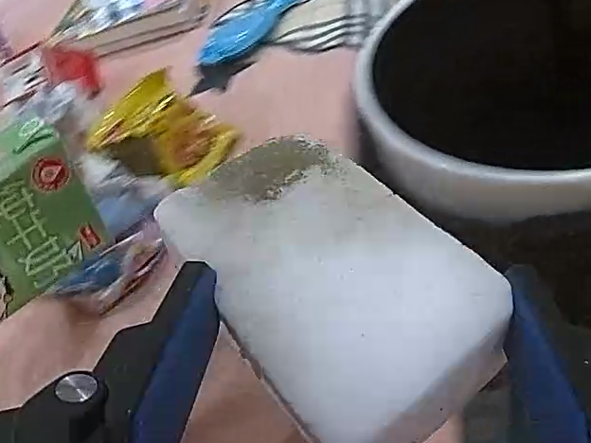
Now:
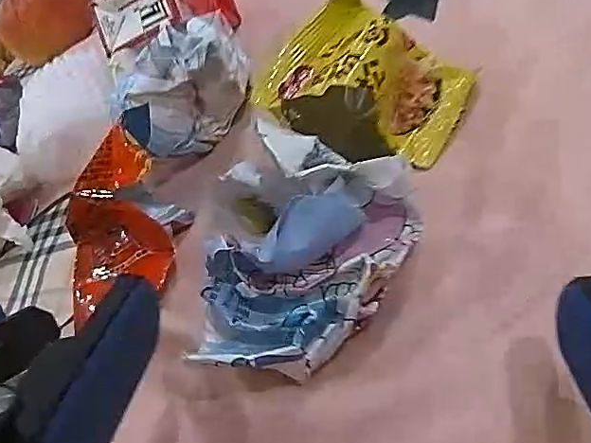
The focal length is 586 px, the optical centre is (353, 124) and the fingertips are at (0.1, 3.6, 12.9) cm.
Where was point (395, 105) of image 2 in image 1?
[174, 150]
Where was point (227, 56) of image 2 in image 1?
[80, 114]
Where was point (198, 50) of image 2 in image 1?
[59, 108]
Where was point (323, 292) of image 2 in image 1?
[109, 257]
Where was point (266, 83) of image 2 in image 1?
[97, 131]
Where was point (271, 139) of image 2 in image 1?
[86, 165]
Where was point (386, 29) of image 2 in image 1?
[172, 100]
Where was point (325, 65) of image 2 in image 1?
[132, 121]
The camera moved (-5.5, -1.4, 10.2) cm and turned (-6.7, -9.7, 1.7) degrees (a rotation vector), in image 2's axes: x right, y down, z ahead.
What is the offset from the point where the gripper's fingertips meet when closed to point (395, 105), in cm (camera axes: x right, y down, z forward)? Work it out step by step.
In image 1: (174, 150)
Lens distortion: too large to triangulate
Estimated depth ≈ 19.8 cm
Right of the camera = (x - centre x) · depth / focal length = (395 - 353) · 19.8 / 586 = 1.4 cm
Down from the camera = (y - centre y) · depth / focal length = (105 - 124) · 19.8 / 586 = -0.6 cm
Offset = (right, down, depth) - fingertips = (1.4, -0.6, 19.8) - (0.1, 3.6, 12.9) = (1.3, -4.2, 6.9) cm
If I closed now, would that point be between the fingertips? no
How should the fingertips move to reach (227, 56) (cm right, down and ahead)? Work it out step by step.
In image 1: (80, 114)
Lens distortion: too large to triangulate
Estimated depth ≈ 24.6 cm
Right of the camera = (x - centre x) · depth / focal length = (227 - 353) · 24.6 / 586 = -5.3 cm
Down from the camera = (y - centre y) · depth / focal length = (56 - 124) · 24.6 / 586 = -2.9 cm
Offset = (right, down, depth) - fingertips = (-5.3, -2.9, 24.6) - (0.1, 3.6, 12.9) = (-5.4, -6.5, 11.7) cm
If I closed now, would that point be between the fingertips? no
